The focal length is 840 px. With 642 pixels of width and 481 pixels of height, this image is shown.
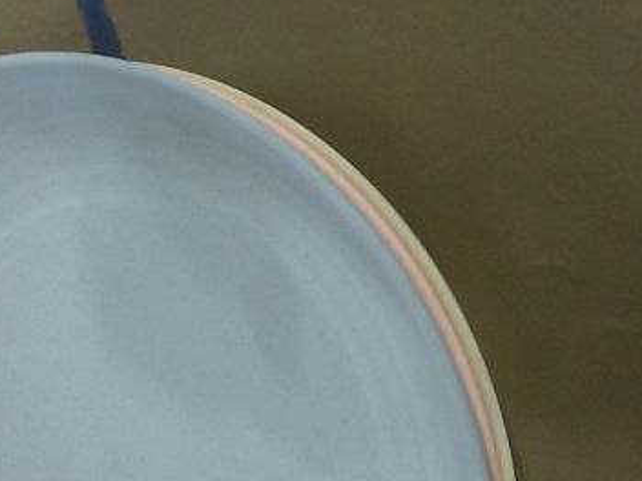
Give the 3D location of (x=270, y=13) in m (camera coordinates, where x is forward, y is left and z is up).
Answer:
(0.230, 0.014, 0.063)

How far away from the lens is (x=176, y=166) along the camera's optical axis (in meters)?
0.224

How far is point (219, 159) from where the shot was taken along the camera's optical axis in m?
0.216

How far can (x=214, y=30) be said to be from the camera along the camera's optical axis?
23.8cm

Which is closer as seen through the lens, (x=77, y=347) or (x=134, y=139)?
(x=134, y=139)

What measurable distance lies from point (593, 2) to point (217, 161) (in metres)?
0.101

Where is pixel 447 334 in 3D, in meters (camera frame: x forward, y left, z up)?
(0.196, -0.029, -0.022)

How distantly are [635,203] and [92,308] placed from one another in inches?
5.98

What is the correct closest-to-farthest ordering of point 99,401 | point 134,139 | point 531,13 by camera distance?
point 531,13 → point 134,139 → point 99,401

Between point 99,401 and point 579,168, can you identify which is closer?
point 579,168

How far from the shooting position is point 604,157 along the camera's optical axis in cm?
20.1

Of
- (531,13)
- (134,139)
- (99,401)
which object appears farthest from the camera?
(99,401)

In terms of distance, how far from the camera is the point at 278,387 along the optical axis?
22.7 centimetres

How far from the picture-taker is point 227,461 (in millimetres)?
235

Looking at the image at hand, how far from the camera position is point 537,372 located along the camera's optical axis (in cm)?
21.5

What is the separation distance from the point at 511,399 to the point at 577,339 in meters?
0.024

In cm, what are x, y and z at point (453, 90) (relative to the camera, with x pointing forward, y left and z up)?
(21.3, -3.4, 3.9)

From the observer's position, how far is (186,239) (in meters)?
0.231

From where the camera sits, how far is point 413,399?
0.207 metres

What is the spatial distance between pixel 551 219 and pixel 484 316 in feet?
0.101

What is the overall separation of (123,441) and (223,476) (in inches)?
1.30

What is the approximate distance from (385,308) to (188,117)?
6.8 cm

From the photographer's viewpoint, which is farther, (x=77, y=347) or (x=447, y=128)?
(x=77, y=347)
